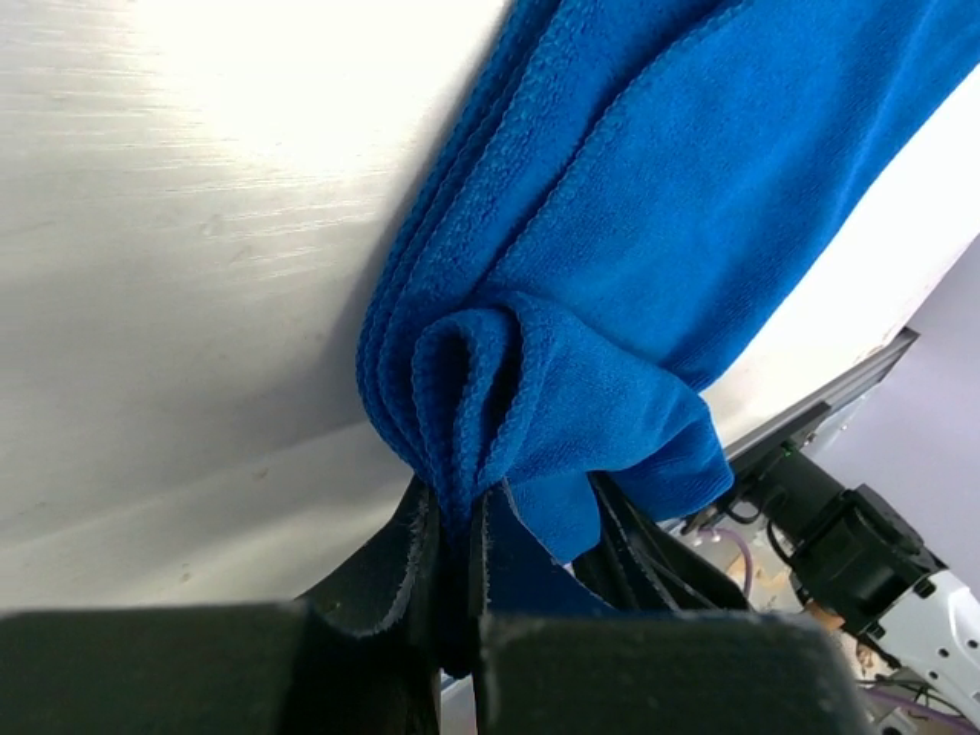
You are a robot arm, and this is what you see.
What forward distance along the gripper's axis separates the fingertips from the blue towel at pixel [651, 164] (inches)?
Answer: 2.0 in
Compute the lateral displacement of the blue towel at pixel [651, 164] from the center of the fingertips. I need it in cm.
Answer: right: 4.5 cm
